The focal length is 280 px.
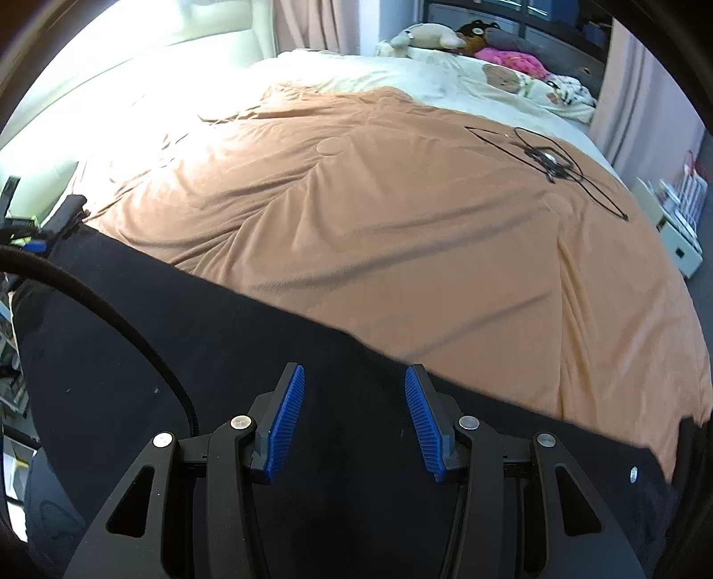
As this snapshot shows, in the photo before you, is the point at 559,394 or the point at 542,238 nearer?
the point at 559,394

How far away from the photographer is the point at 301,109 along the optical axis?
537 mm

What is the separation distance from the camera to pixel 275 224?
0.283 meters

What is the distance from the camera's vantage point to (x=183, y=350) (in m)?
0.173

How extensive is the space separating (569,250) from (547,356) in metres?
0.165

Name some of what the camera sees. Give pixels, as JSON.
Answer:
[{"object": "black cable", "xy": [548, 163]}, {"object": "pale quilt", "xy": [445, 71]}]

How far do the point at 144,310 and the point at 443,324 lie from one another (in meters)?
0.251

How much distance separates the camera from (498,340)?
205 mm

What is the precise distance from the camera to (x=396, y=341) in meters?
0.205

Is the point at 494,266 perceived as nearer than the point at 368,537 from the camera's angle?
No

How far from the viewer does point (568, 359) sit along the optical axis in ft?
0.637

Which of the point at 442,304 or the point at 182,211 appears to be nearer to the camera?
the point at 442,304

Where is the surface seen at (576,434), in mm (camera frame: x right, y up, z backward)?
(136, -81, -122)

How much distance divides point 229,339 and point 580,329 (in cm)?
30.8

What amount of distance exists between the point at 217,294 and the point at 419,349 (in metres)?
0.159

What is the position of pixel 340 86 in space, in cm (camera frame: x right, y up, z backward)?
(-4.8, 65.5, -67.0)

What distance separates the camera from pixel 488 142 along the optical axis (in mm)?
418

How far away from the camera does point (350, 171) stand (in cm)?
34.6
